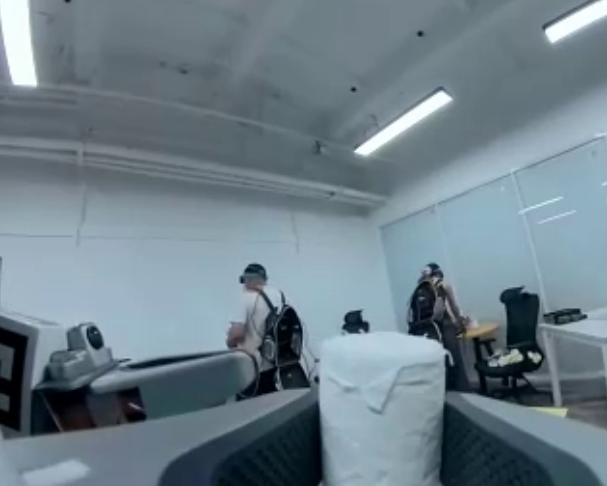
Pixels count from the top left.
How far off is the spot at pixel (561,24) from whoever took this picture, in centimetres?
About 115.0 cm.
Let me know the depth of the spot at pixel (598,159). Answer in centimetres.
About 174.8 cm.
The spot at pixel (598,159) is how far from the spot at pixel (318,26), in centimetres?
About 293.4 cm.
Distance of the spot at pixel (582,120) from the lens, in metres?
About 1.853 m.
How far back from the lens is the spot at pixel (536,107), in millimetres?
About 2268 mm.
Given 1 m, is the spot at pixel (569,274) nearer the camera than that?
No.
